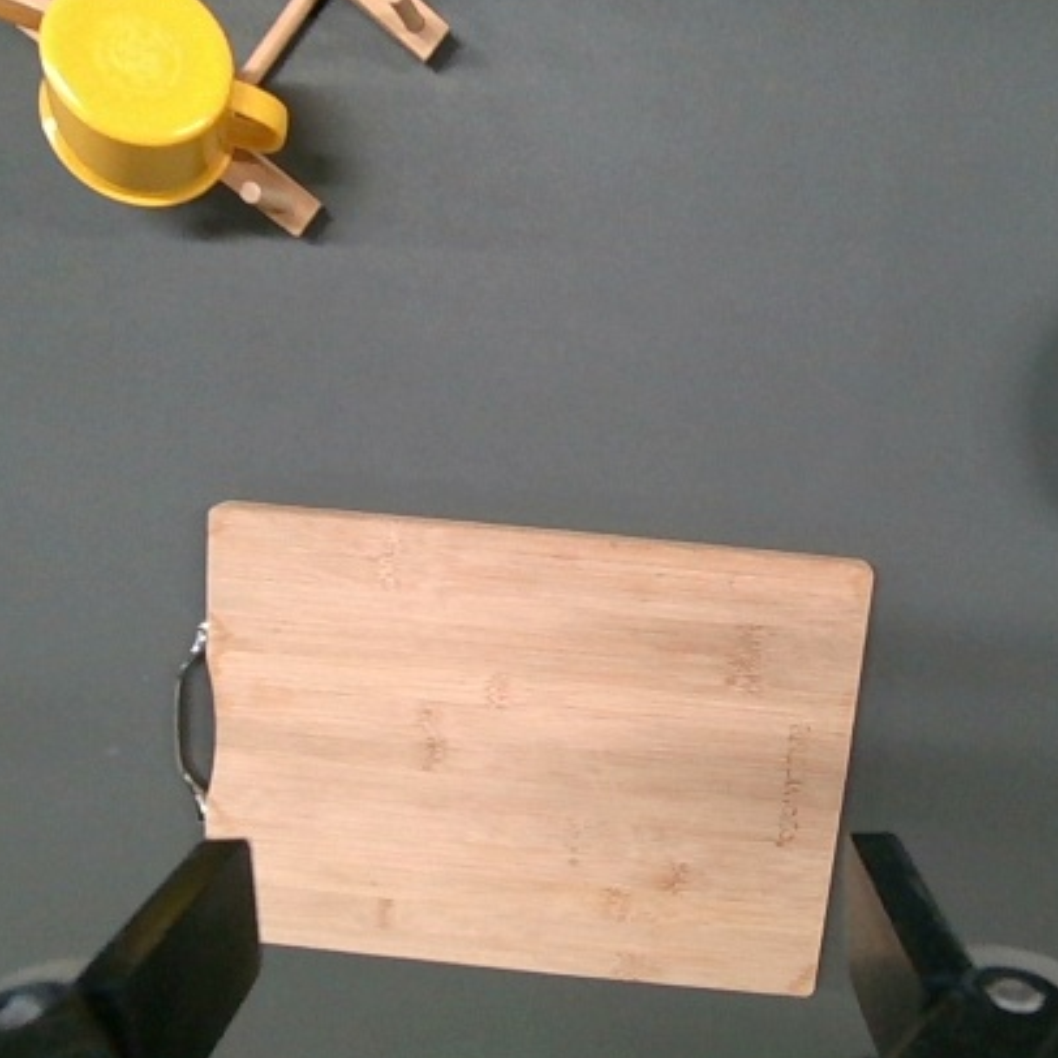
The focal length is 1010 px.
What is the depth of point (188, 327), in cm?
49.6
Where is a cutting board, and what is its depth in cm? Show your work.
Position in the image: (514, 749)
Edges: (218, 718), (843, 780)
Apparent size = √((843 - 218)² + (780 - 718)²) = 628 px
Physical size ≈ 32.3 cm
Depth = focal length · physical size / apparent size = 1010 · 32.3 / 628 = 51.9 cm
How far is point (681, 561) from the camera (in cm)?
49.7
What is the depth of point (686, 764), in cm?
51.6
